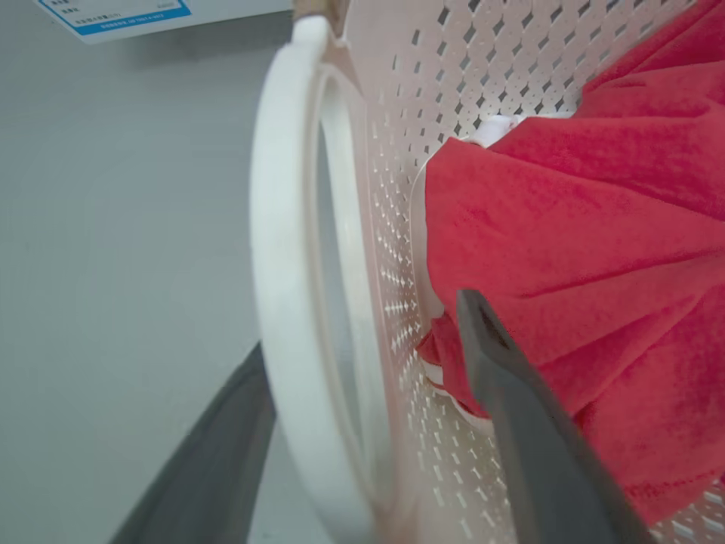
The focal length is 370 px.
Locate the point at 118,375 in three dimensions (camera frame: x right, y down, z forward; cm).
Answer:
(-15.3, 6.5, 23.3)

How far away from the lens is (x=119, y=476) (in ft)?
0.743

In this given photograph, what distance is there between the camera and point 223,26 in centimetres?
24.8

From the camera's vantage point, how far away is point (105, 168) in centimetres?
24.6

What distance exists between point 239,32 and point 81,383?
0.816ft

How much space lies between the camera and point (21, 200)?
24.7cm

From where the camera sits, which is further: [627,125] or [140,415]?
[140,415]

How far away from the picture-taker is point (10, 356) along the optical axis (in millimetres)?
238

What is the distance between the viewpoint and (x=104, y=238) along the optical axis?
242 mm

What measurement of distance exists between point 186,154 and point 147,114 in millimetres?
39

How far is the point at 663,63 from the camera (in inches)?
5.55

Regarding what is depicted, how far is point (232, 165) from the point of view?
24.1 centimetres

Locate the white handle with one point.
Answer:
(286,264)

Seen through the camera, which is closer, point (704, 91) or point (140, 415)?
point (704, 91)

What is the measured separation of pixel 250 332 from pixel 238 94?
0.154 metres

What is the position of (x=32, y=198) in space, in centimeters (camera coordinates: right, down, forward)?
(-21.8, -4.9, 24.7)

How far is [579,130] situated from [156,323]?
25.0cm
